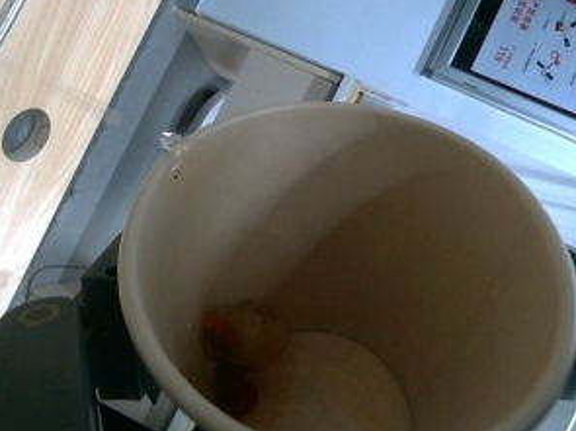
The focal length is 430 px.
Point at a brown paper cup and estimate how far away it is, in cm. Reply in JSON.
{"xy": [342, 266], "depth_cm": 13.0}
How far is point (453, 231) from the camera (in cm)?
9.4
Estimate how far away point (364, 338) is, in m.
0.141
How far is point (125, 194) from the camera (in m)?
1.796
